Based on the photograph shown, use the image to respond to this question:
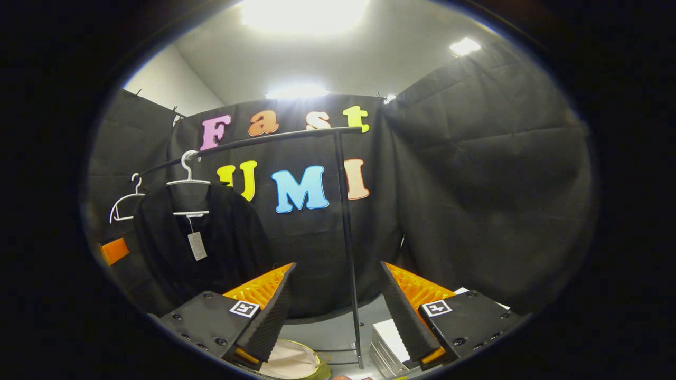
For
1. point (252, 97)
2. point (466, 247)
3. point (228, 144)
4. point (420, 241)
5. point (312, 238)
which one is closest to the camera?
point (228, 144)

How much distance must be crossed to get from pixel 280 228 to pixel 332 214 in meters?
0.360

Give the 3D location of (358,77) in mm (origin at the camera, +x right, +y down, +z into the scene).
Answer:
(286, -2013, 1973)

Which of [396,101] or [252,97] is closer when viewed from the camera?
[396,101]

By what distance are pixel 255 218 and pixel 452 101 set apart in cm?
94.1

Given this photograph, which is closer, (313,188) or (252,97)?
(313,188)

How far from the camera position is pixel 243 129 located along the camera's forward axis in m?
1.028

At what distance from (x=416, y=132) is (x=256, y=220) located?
0.939 metres

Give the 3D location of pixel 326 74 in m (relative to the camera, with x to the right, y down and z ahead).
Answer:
(-0.202, -2.045, 1.922)

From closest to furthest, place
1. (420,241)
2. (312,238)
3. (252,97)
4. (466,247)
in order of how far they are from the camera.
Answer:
(466,247) < (420,241) < (312,238) < (252,97)

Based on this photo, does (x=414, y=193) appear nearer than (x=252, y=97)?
Yes

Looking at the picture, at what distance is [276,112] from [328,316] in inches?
77.01

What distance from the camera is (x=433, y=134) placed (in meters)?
0.693

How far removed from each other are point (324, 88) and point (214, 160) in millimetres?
2275

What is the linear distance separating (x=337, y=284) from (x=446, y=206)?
0.967 meters

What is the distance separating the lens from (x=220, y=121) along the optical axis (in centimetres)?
96.2

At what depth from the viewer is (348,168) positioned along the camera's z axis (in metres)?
1.152

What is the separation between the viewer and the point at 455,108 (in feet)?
1.633

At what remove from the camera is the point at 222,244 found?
366 mm

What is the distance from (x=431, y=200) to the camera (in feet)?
2.509

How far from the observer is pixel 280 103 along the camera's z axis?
3.650 ft

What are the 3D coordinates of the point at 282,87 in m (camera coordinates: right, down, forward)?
(-0.960, -2.046, 2.194)

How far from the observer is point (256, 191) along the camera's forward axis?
1.006 meters
